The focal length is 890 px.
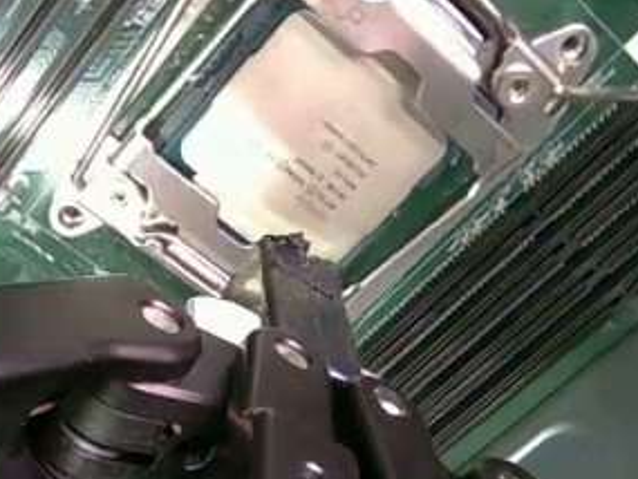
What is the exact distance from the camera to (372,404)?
0.126m

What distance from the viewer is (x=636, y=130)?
0.639 ft

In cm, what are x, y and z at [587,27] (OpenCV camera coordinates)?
(5.2, -4.1, 18.5)

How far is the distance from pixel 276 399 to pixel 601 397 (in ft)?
0.423

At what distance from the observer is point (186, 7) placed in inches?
6.90

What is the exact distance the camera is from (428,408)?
8.63 inches

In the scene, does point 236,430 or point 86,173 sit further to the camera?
point 86,173

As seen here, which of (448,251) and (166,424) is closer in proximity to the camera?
(166,424)

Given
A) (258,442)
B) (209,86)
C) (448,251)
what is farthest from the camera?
(448,251)

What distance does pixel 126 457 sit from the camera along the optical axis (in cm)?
10.9

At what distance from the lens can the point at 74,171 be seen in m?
0.185

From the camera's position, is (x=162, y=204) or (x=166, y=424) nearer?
(x=166, y=424)

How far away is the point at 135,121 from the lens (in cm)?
18.1

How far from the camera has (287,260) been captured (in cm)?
16.0

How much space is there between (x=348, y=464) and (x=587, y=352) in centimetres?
13.4

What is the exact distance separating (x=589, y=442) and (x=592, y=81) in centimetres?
8.1

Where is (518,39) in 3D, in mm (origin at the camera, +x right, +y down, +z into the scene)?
(38, -38, 182)

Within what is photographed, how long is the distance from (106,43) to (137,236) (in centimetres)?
4.0

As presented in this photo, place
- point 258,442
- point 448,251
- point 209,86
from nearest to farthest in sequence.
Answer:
point 258,442 < point 209,86 < point 448,251

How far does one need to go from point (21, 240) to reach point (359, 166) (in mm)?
76

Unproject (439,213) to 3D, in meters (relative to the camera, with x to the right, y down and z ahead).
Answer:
(0.026, -0.005, 0.197)

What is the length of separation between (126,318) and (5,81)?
0.087 metres

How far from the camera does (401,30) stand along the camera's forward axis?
16.6cm
